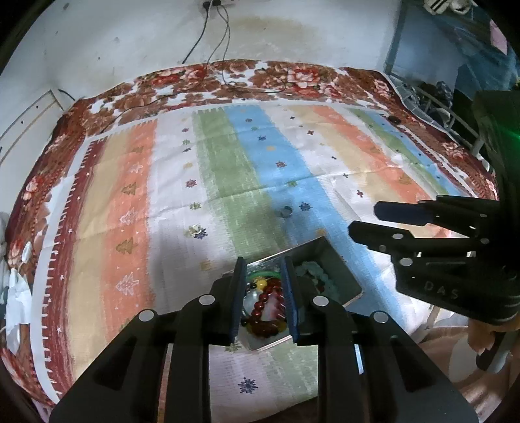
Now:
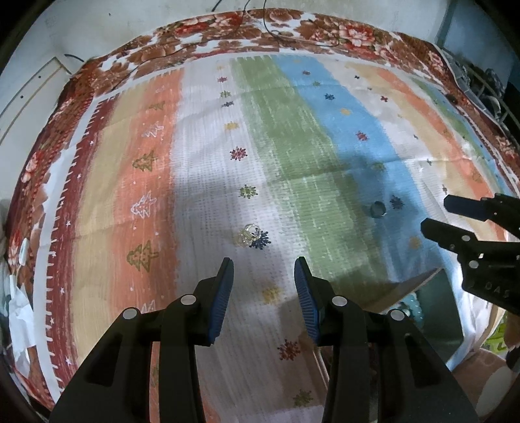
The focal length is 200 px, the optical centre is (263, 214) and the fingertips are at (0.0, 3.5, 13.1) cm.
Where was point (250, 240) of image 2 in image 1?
[194, 234]
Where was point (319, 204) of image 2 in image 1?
[241, 211]
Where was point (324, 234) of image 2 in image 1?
[243, 229]
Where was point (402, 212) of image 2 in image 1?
[309, 212]
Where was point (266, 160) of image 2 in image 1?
[208, 186]
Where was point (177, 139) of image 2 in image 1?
[152, 174]
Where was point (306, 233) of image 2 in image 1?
[231, 229]
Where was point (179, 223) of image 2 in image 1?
[151, 225]
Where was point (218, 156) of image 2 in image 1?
[178, 185]
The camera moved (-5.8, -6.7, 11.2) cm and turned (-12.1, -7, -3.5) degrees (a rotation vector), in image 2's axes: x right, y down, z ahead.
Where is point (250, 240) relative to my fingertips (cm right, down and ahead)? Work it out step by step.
Same point in image 1: (194, 234)
Lens distortion: small
Corrected for the turn = (194, 234) rotated by (12.1, 7, 3.5) degrees = (220, 188)
Shift in y = 188 - 240 = -52 px
Pixels from centre = 188 - 214 = -26 px
Depth = (focal length * move down - pixels from centre * move ahead) / shift = (200 * (-6.7) - (-26) * 11.2) / (-52) = (-1340 - (-291.2)) / (-52) = -1048.8 / (-52) = 20.2 cm
Right of the camera = (x - centre x) * depth / focal length = (250 - 263) * 20.2 / 200 = -1.3 cm
Down from the camera = (y - centre y) * depth / focal length = (240 - 214) * 20.2 / 200 = 2.6 cm
From the fingertips = (right, down, depth) - fingertips = (-1.3, 2.6, 20.2) - (0.0, 3.5, 13.1) = (-1.3, -0.9, 7.1) cm
Between the fingers? no
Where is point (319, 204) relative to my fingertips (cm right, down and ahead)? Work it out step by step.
Same point in image 1: (241, 211)
Lens distortion: small
Corrected for the turn = (241, 211) rotated by (12.1, 7, 3.5) degrees = (267, 167)
Shift in x = 267 - 319 = -52 px
Pixels from centre = 267 - 263 = 4 px
Depth = (focal length * move right - pixels from centre * move ahead) / shift = (200 * (-5.8) - 4 * 11.2) / (-52) = (-1160 - 44.8) / (-52) = -1204.8 / (-52) = 23.2 cm
Right of the camera: about 6.7 cm
Down from the camera: about -1.2 cm
From the fingertips = (right, down, depth) - fingertips = (6.7, -1.2, 23.2) - (0.0, 3.5, 13.1) = (6.7, -4.7, 10.1) cm
Between the fingers? no
